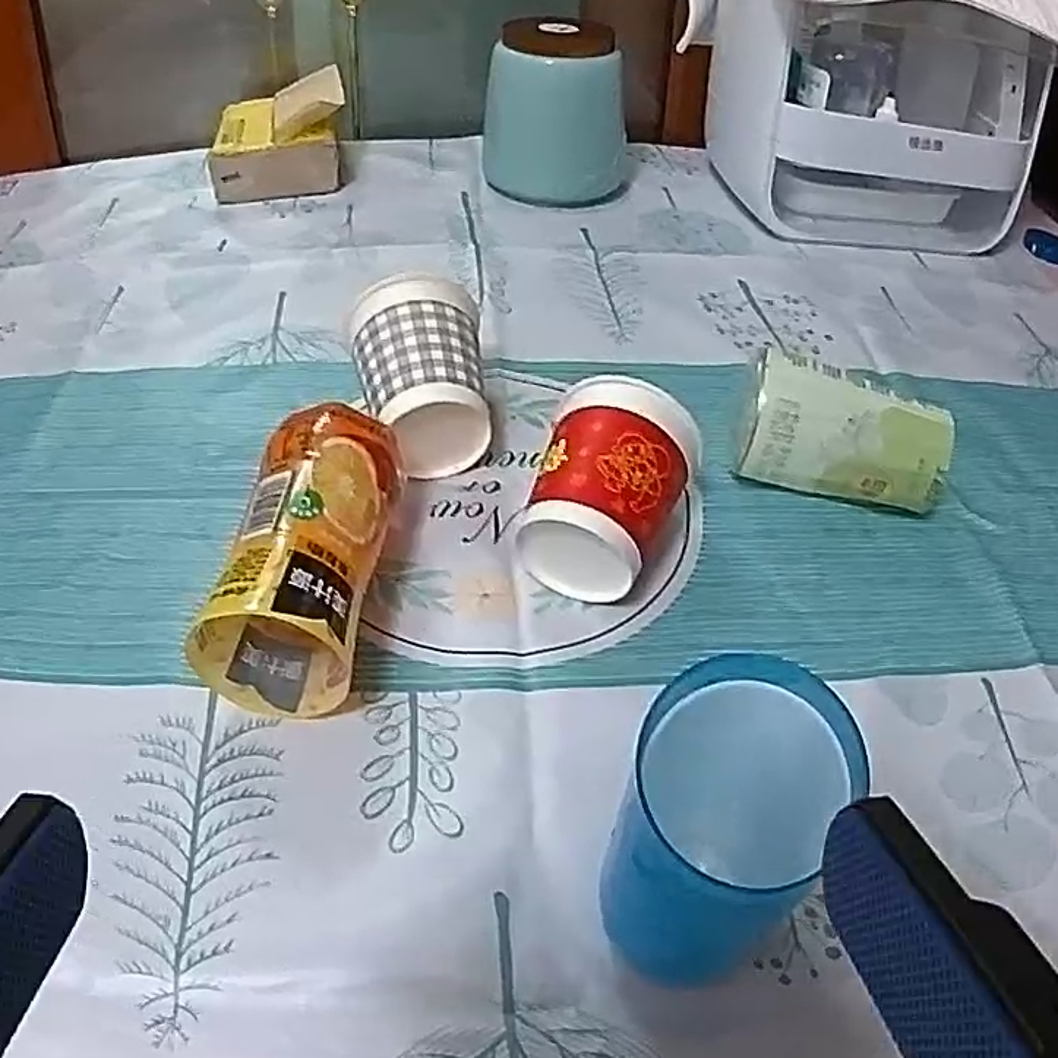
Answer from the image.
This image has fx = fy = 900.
<question>Is the grey checked cup at pixel (422, 372) or the teal jar at pixel (556, 109) the nearer one?</question>
<answer>The grey checked cup.</answer>
<question>Tell me the distance from the camera to the blue bottle cap at pixel (1047, 245). Answer in millimeters.</question>
<answer>Roughly 652 mm.</answer>
<question>The length of the grey checked cup at pixel (422, 372) is what in millimeters?</question>
<answer>Roughly 104 mm.</answer>
<question>how wide would u say the grey checked cup at pixel (422, 372) is
Answer in millimeters.</question>
<answer>Roughly 59 mm.</answer>
<question>how wide would u say the red cup at pixel (605, 485) is
Answer in millimeters.</question>
<answer>Roughly 66 mm.</answer>
<question>In the real world, how long is the orange cup at pixel (297, 555) in millimeters?</question>
<answer>Roughly 131 mm.</answer>
<question>The blue plastic cup at pixel (722, 821) and the pale green cup at pixel (842, 433): which one is nearer to the camera?</question>
<answer>The blue plastic cup.</answer>
